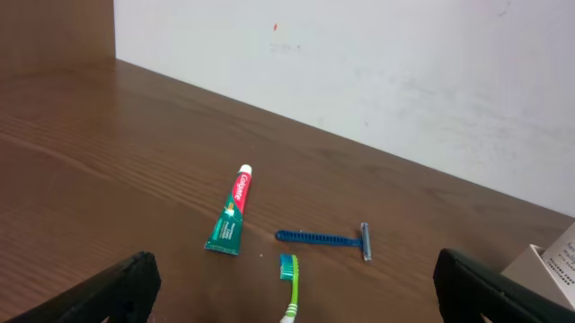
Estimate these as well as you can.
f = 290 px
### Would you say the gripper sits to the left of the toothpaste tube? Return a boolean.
false

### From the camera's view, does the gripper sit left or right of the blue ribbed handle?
left

